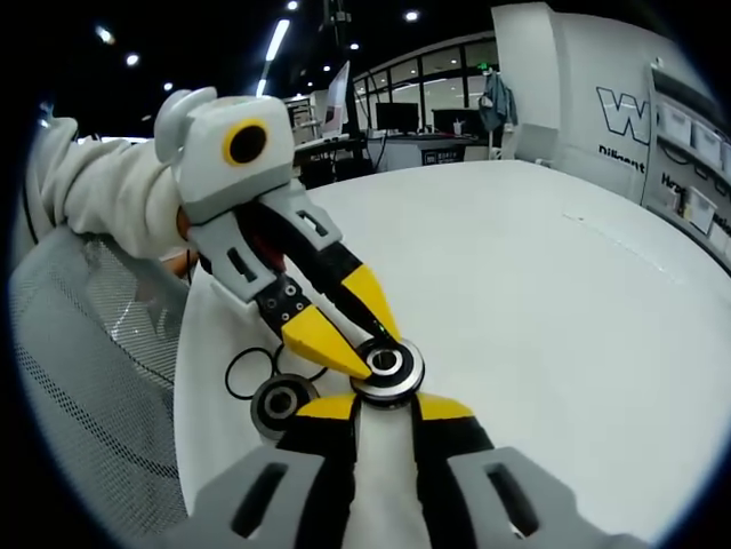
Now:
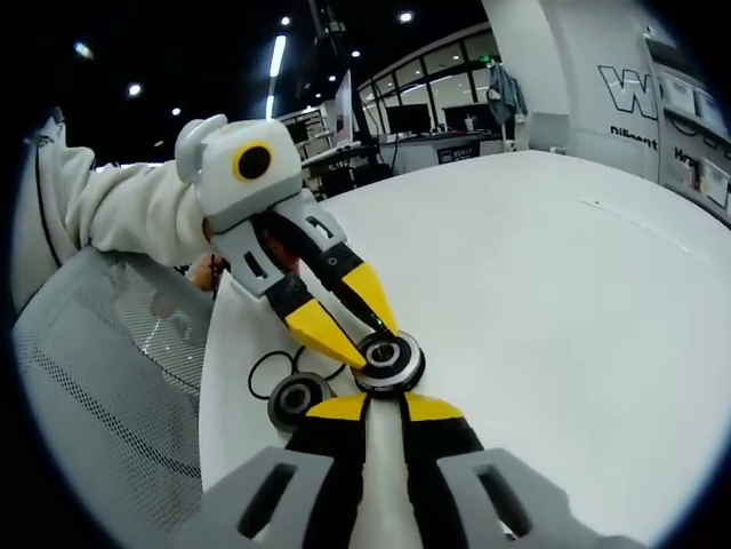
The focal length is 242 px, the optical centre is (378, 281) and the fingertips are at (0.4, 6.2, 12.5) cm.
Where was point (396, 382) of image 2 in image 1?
[400, 391]
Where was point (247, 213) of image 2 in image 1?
[231, 203]
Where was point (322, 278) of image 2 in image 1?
[313, 279]
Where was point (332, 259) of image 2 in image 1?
[329, 259]
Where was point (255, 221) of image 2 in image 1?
[238, 212]
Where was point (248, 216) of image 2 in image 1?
[231, 207]
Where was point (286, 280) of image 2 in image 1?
[278, 283]
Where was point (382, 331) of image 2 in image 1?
[383, 337]
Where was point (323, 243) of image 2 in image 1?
[317, 241]
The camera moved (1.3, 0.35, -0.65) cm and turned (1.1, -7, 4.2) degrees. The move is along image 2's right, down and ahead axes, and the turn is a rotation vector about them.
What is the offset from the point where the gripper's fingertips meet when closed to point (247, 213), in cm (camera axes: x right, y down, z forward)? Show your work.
In image 1: (231, 203)
Lens distortion: too large to triangulate
Depth ≈ 13.2 cm
Right of the camera ≈ -8.2 cm
Down from the camera ≈ -4.3 cm
From the fingertips = (right, down, depth) − fingertips = (-8.2, -4.3, 13.2) − (0.4, 6.2, 12.5) = (-8.6, -10.5, 0.7) cm
Between the fingers? no
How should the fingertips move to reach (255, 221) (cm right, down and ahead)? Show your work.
In image 1: (238, 212)
Lens distortion: too large to triangulate
Depth ≈ 14.5 cm
Right of the camera ≈ -8.3 cm
Down from the camera ≈ -4.0 cm
From the fingertips = (right, down, depth) − fingertips = (-8.3, -4.0, 14.5) − (0.4, 6.2, 12.5) = (-8.7, -10.2, 2.0) cm
Between the fingers? no
